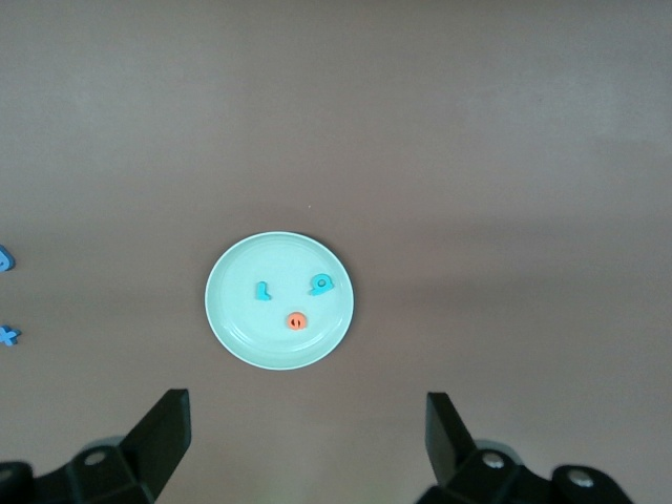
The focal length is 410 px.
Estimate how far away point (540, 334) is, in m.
0.594
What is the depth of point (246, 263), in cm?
55.0
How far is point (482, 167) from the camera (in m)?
0.532
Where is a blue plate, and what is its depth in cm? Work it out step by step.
Pixel: (278, 289)
Edges: (205, 300), (353, 300)
Size in pixels = 353 - 205 = 148 px
Physical size ≈ 19.8 cm
Distance from the camera = focal length * physical size / size in pixels = 410 * 19.8 / 148 = 54.9 cm
